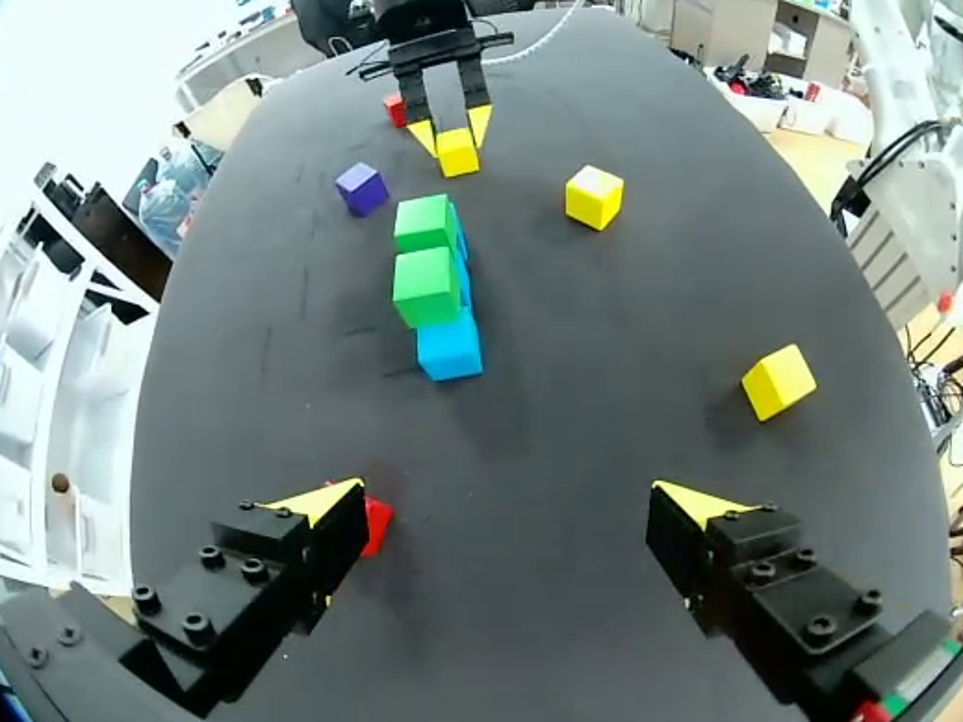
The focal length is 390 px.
Looking at the frame, which way is the green cube at (427, 299) from the end yellow cube at (457, 145), up or down? down
For moving the green cube at (427, 299) to the small purple cube at (362, 188), state the direction in the image: up or down. up
i need to know: does the green cube at (427, 299) go farther from the camera or closer to the camera when it's moved to the end yellow cube at (457, 145)? farther
With respect to the camera, is the small purple cube at (362, 188) moved farther or closer when it's brought to the green cube at (427, 299)? closer
Is the measured width of the green cube at (427, 299) below 0.68 in? True or false? False
